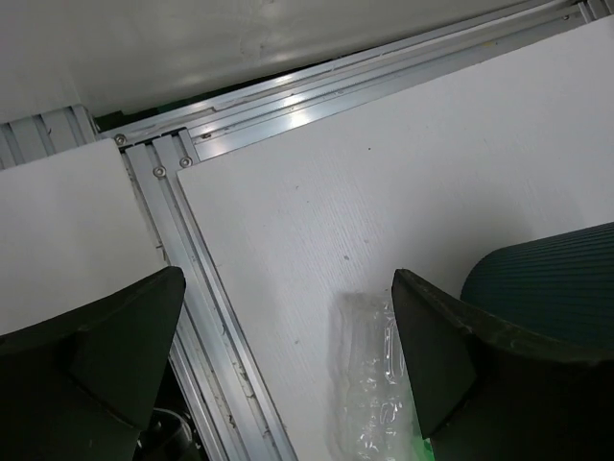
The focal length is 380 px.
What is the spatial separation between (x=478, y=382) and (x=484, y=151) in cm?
44.4

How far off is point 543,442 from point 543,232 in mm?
477

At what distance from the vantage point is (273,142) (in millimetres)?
414

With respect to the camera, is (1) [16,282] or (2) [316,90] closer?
(1) [16,282]

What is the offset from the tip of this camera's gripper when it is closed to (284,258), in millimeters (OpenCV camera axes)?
(-11, 9, 251)

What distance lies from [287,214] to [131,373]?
1.014 feet

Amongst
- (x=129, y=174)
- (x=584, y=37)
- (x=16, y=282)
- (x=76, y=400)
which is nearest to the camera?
(x=76, y=400)

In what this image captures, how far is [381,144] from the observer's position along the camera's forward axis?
43.6 centimetres

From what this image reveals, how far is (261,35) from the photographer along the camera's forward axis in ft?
1.23

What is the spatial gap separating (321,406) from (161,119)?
1.175ft

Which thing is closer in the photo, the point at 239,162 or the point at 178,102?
the point at 239,162

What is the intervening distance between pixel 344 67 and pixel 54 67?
0.31 meters

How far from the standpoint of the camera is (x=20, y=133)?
1.202 ft

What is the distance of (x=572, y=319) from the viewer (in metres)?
0.27

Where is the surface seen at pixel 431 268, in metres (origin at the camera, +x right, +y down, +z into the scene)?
(0.150, 0.039, 0.428)

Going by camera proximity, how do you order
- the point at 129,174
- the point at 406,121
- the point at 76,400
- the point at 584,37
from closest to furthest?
the point at 76,400, the point at 129,174, the point at 406,121, the point at 584,37

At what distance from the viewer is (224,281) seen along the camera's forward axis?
38.7 centimetres

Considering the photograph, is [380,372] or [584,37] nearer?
[380,372]

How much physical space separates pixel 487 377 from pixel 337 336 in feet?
1.11

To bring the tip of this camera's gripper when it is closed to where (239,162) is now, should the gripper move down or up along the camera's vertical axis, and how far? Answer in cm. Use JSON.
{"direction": "up", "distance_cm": 9.3}

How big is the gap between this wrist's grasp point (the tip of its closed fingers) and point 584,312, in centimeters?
23.9

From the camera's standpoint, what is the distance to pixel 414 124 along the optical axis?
446mm

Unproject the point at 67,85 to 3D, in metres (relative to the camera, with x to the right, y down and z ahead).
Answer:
(-0.212, -0.135, 0.339)

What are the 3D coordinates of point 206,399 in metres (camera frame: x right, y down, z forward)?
(-0.094, 0.167, 0.379)

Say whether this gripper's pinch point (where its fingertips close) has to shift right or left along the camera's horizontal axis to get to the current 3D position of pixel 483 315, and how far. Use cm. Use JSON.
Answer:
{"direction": "right", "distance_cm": 5.2}

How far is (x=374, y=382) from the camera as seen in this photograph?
402 millimetres

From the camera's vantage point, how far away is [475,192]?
44.9cm
